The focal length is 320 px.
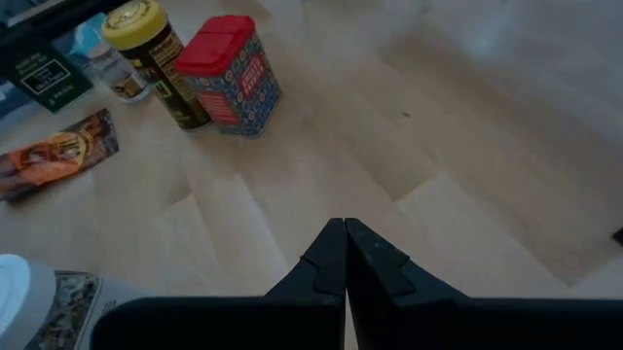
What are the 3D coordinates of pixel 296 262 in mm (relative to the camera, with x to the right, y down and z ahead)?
(-12, 61, 222)

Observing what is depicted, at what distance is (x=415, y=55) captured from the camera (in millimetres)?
309

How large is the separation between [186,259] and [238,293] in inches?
2.12

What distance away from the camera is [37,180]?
12.18 inches

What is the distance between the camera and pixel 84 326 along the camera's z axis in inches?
5.79

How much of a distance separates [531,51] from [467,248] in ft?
0.662

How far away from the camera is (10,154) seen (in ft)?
1.071

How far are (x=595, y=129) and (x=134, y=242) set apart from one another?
365 mm

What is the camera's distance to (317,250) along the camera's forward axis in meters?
0.078

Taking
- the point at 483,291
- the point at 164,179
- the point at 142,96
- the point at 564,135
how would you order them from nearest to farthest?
the point at 483,291 < the point at 564,135 < the point at 164,179 < the point at 142,96

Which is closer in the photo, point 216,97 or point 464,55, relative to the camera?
point 216,97

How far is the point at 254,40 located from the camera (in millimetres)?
258

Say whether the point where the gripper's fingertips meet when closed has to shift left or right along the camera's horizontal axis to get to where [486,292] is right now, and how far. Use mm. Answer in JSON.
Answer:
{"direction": "right", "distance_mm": 92}

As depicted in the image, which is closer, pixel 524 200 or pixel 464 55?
pixel 524 200

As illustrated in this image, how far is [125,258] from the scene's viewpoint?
10.00 inches

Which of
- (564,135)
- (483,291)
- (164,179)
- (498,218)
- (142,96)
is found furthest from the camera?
(142,96)

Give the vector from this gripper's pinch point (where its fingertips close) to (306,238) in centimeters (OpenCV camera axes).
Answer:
(-1.6, 2.7, 12.1)

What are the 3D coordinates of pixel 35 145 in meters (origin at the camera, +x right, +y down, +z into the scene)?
(-0.297, -0.033, 0.335)

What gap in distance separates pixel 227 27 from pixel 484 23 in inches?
9.82

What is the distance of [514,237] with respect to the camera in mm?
200

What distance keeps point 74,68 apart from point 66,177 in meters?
0.148

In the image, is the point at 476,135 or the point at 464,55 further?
the point at 464,55

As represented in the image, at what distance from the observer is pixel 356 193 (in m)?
0.241

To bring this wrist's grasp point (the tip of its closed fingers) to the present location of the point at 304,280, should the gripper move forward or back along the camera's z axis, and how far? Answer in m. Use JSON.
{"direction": "back", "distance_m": 0.046}

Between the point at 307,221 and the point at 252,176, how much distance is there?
0.219 ft

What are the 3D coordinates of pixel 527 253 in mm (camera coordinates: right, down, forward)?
(132, 48, 194)

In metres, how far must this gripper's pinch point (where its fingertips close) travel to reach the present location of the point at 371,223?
0.122
